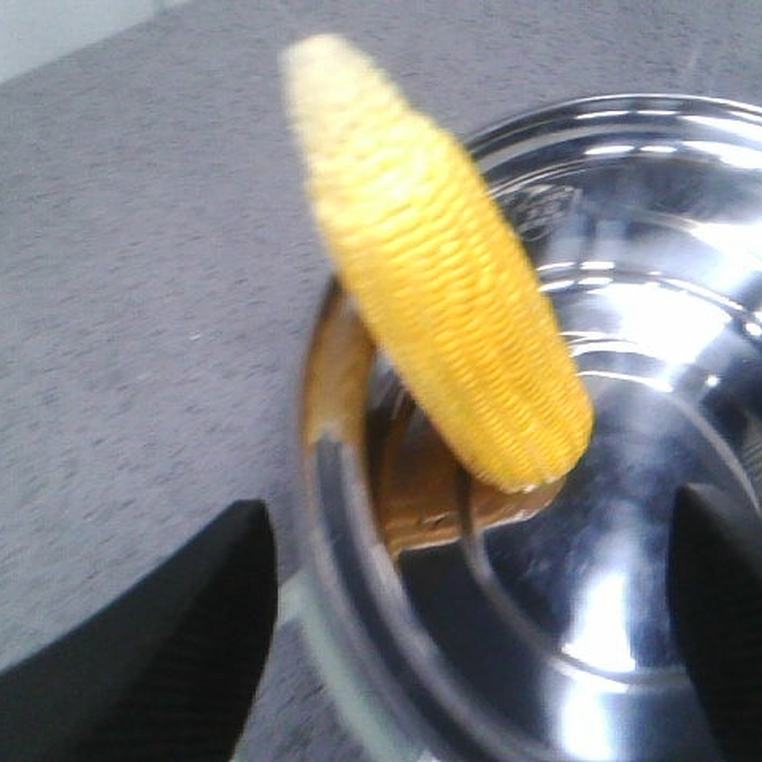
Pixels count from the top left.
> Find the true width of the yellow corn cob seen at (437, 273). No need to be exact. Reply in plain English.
Around 0.04 meters, I'd say.
